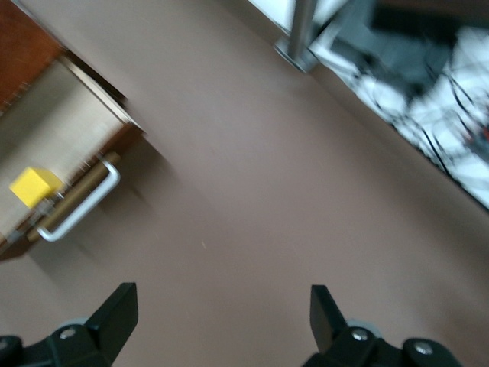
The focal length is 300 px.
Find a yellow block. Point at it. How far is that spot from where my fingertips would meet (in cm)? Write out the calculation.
Where the fingertips would meet: pixel (226, 292), depth ≈ 16.4 cm
Yellow block: pixel (36, 183), depth ≈ 48.4 cm
Forward = object depth - fingertip depth = 48.4 - 16.4 = 32.0 cm
Right of the fingertips ≈ -33.7 cm
Down from the fingertips ≈ -6.1 cm
Straight-line distance = sqrt(forward^2 + right^2 + down^2) = sqrt(32.0^2 + (-33.7)^2 + (-6.1)^2) = 46.9 cm
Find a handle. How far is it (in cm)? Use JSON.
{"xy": [111, 181], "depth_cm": 49.2}
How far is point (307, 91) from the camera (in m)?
0.648
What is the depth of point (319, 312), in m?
0.127
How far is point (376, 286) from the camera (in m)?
0.602
